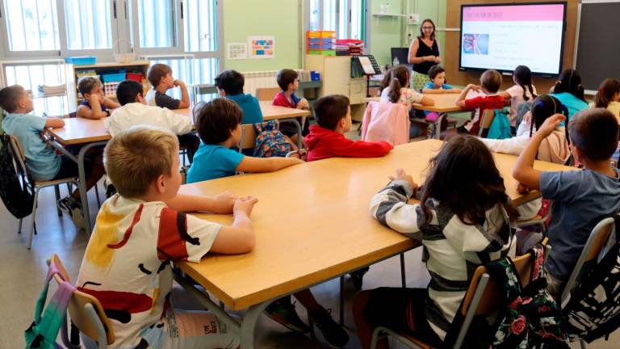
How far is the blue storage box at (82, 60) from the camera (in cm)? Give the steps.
Opposite edges: (65, 60), (96, 60)
Actual size: about 31.1 cm
Apparent size = 96 - 65 = 31 px
Focal length: about 560 px
Distance from the camera = focal length * actual size / apparent size = 560 * 31.1 / 31 = 561.8 cm
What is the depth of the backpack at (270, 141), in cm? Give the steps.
Opposite edges: (253, 149), (293, 148)
Actual size: about 25.1 cm
Apparent size = sqrt((293 - 253)^2 + (149 - 148)^2) = 40 px
Distance from the camera = focal length * actual size / apparent size = 560 * 25.1 / 40 = 351.4 cm
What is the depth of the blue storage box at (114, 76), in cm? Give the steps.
Opposite edges: (100, 78), (126, 75)
Actual size: about 26.7 cm
Apparent size = sqrt((126 - 100)^2 + (78 - 75)^2) = 26 px
Distance from the camera = focal length * actual size / apparent size = 560 * 26.7 / 26 = 575.1 cm
